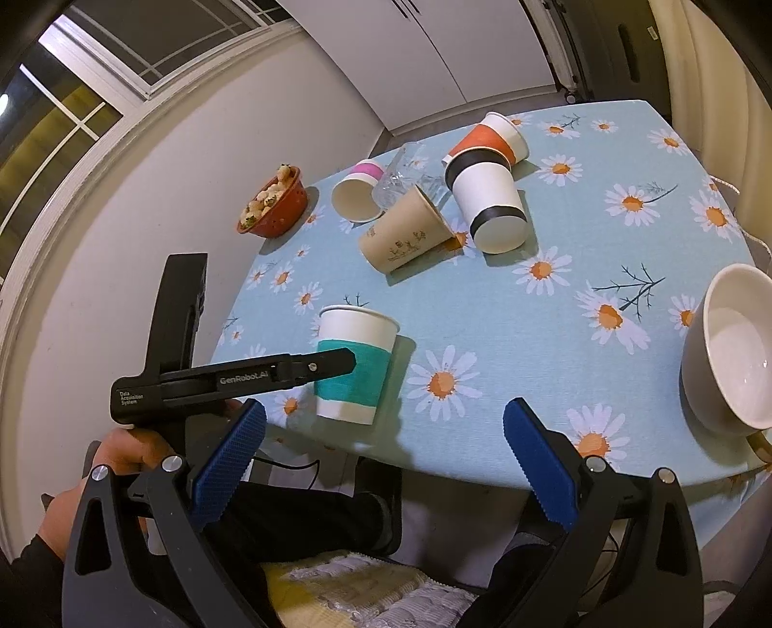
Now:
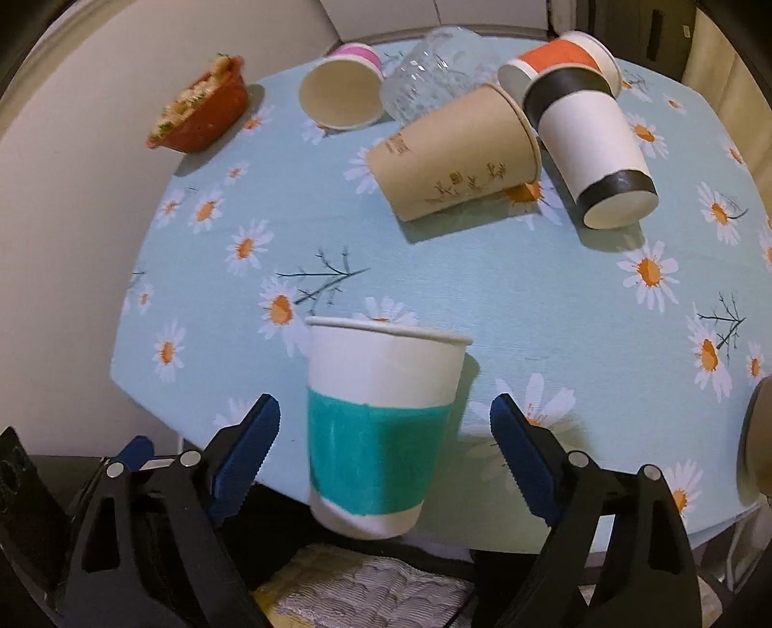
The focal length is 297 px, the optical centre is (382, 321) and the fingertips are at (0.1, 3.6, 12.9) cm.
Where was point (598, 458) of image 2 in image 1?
[497, 397]
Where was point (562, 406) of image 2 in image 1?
[467, 363]
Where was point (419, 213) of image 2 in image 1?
[390, 268]
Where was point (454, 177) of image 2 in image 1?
[398, 244]
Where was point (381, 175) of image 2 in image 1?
[364, 249]
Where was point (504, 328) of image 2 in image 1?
[433, 322]
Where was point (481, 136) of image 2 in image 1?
[407, 218]
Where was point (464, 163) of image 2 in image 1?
[402, 234]
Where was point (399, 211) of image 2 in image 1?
[378, 268]
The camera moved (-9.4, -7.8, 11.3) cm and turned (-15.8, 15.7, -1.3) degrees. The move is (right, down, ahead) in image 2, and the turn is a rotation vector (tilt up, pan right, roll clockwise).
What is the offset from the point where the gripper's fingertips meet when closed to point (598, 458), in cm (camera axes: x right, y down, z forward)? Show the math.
Match in image 1: (497, 397)
Lens distortion: too large to triangulate
Estimated depth ≈ 11.8 cm
Right of the camera ≈ 11.9 cm
Down from the camera ≈ 7.6 cm
From the fingertips = (right, down, depth) - fingertips = (11.9, 7.6, 11.8) - (0.1, 3.6, 12.9) = (11.8, 4.0, -1.1) cm
Between the fingers? no
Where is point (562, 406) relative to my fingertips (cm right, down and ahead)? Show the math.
Match in image 1: (467, 363)
Lens distortion: too large to triangulate
Estimated depth ≈ 13.3 cm
Right of the camera ≈ 9.7 cm
Down from the camera ≈ 4.6 cm
From the fingertips = (right, down, depth) - fingertips = (9.7, 4.6, 13.3) - (0.1, 3.6, 12.9) = (9.6, 1.0, 0.4) cm
Between the fingers? no
